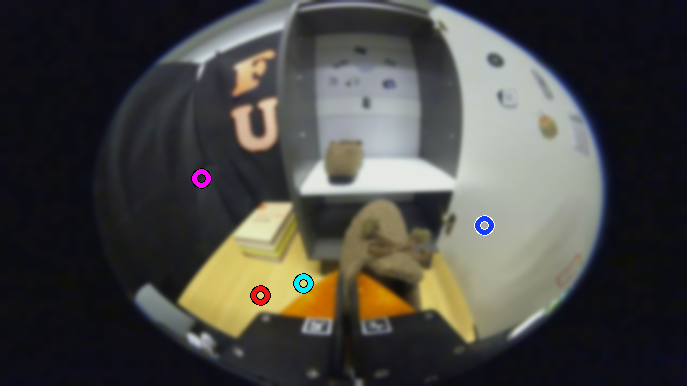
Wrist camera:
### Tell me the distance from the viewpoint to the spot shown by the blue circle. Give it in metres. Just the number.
0.222

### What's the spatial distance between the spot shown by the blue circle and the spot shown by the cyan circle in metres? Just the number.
0.464

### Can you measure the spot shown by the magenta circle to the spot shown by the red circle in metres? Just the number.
0.761

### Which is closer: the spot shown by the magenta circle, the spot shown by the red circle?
spot shown by the red circle

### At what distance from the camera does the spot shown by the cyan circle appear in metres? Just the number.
0.431

